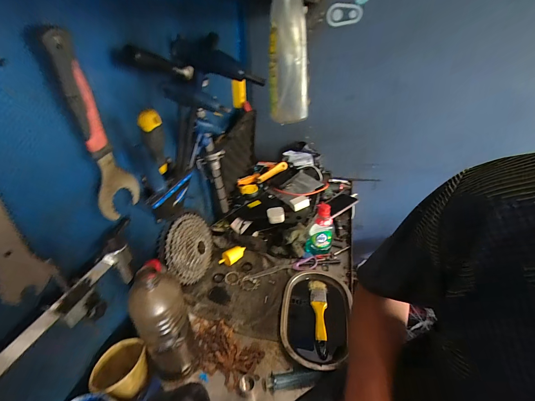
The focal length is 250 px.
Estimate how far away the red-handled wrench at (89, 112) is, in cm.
34.0
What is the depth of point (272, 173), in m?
0.91
